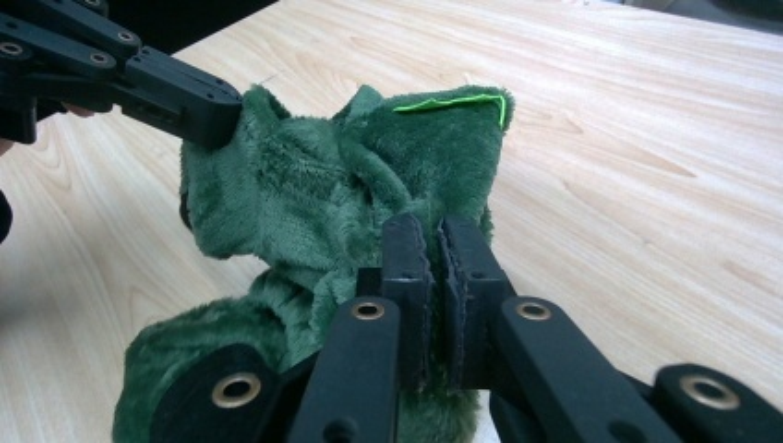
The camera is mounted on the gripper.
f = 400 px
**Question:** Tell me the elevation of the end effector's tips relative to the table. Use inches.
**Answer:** To bring its tips level with the table, the hand must descend 4.0 inches.

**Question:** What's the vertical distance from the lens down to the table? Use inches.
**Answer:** The camera is 7.6 inches above the table.

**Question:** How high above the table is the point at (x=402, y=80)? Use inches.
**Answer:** The point at (x=402, y=80) is 0.0 inches above the table.

